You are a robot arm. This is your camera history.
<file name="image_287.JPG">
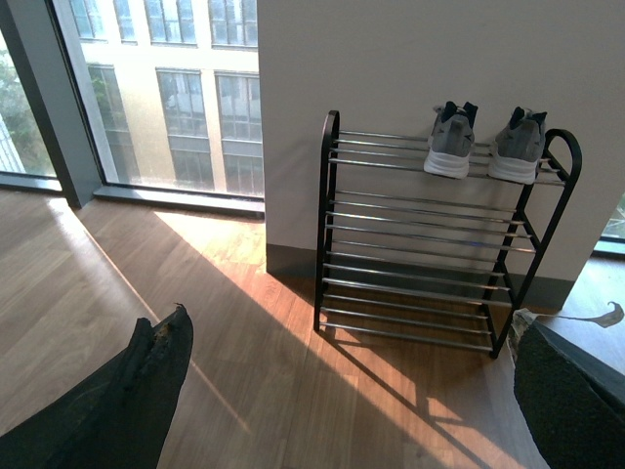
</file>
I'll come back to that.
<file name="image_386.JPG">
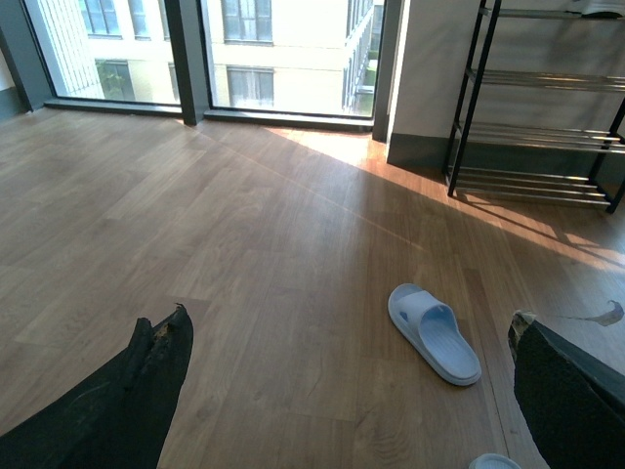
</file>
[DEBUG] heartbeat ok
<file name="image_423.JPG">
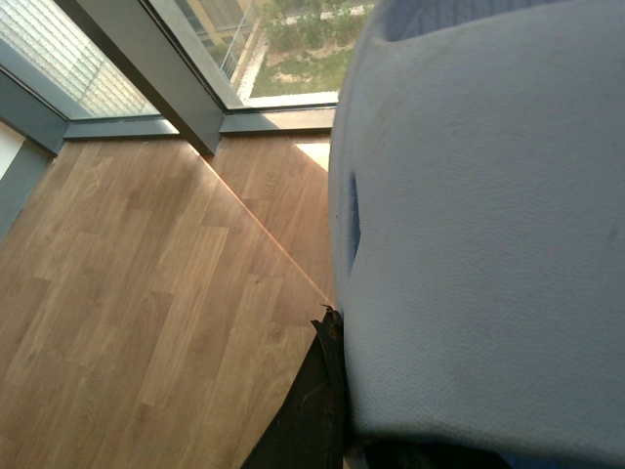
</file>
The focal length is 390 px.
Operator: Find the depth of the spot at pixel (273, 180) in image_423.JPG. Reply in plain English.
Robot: The distance between the lens and the spot at pixel (273, 180) in image_423.JPG is 43.6 inches.
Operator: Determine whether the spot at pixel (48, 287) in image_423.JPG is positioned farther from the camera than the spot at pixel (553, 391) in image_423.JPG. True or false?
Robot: True.
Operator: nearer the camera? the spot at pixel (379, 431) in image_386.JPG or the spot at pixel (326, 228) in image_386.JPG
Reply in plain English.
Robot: In the depth comparison of the spot at pixel (379, 431) in image_386.JPG and the spot at pixel (326, 228) in image_386.JPG, the closer one is the spot at pixel (379, 431) in image_386.JPG.
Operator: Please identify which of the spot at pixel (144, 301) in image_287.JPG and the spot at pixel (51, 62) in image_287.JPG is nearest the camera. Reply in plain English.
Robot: In the depth comparison of the spot at pixel (144, 301) in image_287.JPG and the spot at pixel (51, 62) in image_287.JPG, the closer one is the spot at pixel (144, 301) in image_287.JPG.
